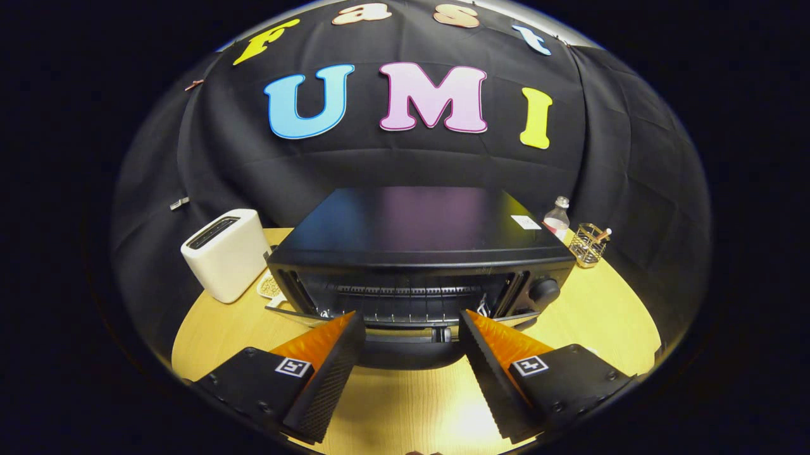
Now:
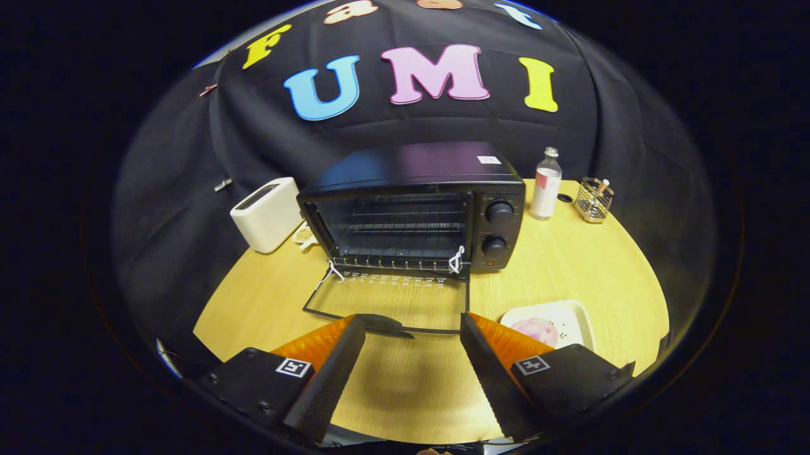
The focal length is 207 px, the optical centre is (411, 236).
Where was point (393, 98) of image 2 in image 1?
[384, 123]
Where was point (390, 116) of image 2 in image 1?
[376, 144]
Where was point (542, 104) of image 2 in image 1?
[535, 140]
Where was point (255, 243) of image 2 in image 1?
[212, 289]
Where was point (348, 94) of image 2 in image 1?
[333, 111]
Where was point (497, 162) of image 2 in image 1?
[536, 225]
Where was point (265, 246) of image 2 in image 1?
[223, 295]
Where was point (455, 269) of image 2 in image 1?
hidden
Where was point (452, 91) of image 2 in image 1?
[449, 120]
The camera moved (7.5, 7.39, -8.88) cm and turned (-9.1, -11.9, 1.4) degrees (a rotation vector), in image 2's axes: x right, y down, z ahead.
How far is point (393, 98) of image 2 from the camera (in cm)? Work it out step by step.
In image 1: (384, 123)
Lens distortion: too large to triangulate
Depth by eye ≈ 59.7 cm
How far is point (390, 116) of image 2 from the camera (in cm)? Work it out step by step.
In image 1: (376, 144)
Lens distortion: too large to triangulate
Depth by eye ≈ 64.8 cm
